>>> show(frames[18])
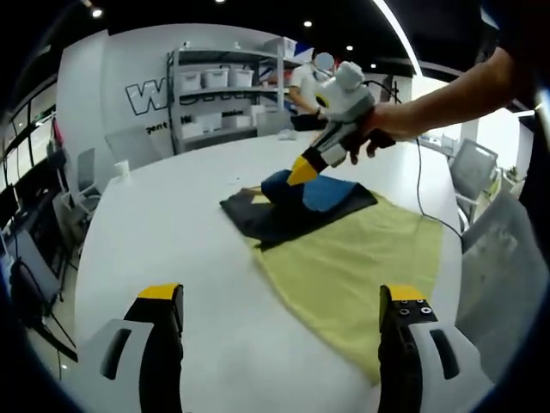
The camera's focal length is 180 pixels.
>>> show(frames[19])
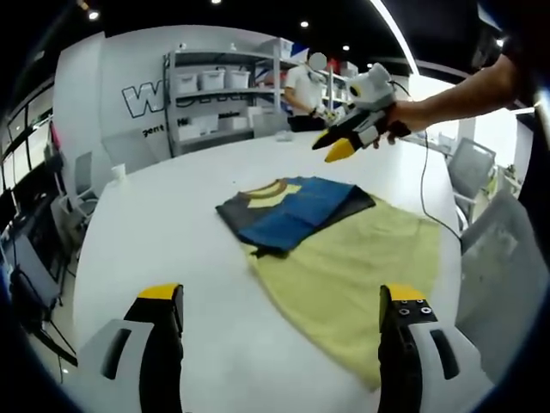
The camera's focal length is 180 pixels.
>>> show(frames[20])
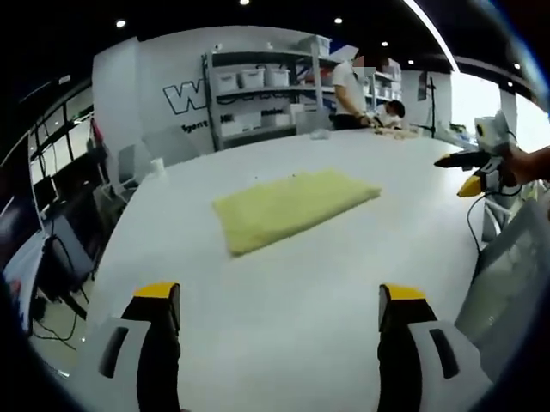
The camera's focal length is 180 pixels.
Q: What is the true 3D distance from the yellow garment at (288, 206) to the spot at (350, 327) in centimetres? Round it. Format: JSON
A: {"answer_cm": 27}
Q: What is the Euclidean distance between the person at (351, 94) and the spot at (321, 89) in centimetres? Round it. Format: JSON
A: {"answer_cm": 104}
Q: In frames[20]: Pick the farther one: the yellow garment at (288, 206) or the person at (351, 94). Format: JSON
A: {"answer": "person"}
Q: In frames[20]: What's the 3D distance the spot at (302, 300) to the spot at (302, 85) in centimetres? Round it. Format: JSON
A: {"answer_cm": 279}
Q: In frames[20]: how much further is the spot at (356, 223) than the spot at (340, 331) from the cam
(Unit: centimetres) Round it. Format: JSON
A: {"answer_cm": 16}
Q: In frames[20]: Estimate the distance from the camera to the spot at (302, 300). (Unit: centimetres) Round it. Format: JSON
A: {"answer_cm": 20}
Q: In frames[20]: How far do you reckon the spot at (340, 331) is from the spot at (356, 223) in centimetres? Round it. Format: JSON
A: {"answer_cm": 21}
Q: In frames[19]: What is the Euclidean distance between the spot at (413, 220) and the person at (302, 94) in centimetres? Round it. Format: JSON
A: {"answer_cm": 153}
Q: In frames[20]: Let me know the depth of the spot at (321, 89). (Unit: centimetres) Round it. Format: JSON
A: {"answer_cm": 219}
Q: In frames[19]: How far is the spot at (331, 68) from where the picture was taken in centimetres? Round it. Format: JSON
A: {"answer_cm": 285}
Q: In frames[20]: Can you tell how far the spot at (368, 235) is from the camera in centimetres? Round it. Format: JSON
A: {"answer_cm": 28}
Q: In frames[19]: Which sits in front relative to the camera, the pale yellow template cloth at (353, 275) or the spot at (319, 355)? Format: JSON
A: {"answer": "spot at (319, 355)"}
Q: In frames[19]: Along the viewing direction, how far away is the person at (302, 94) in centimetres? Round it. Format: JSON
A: {"answer_cm": 144}
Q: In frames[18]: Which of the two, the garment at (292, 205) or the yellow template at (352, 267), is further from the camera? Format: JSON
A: {"answer": "garment"}
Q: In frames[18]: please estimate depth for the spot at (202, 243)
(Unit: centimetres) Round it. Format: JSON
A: {"answer_cm": 28}
